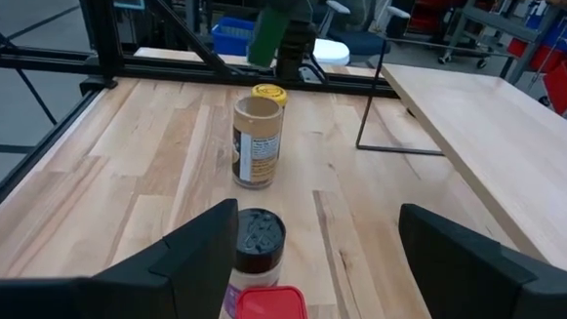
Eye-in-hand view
Along the viewing direction, how far away is the surface at (397, 15)?
(a) 2.85 m (b) 1.88 m (c) 0.82 m (d) 1.25 m
(a) 2.85 m
Report the depth value at the surface at (421, 267).
(a) 0.09 m (b) 0.05 m
(a) 0.09 m
Compare the depth of the surface at (166, 41) and the surface at (40, 171). Which is farther?
(a) the surface at (40, 171) (b) the surface at (166, 41)
(b) the surface at (166, 41)
Does the surface at (248, 77) sit beyond the 1.4 m mark from the camera?
(a) Yes (b) No
(b) No
Tell me the distance between the surface at (382, 7) and the surface at (421, 267).
(a) 2.16 m (b) 3.75 m
(b) 3.75 m
Estimate how far from the lens the surface at (490, 1) is.
(a) 2.00 m (b) 3.50 m
(b) 3.50 m
depth of the surface at (382, 7)
(a) 2.19 m (b) 3.31 m
(b) 3.31 m
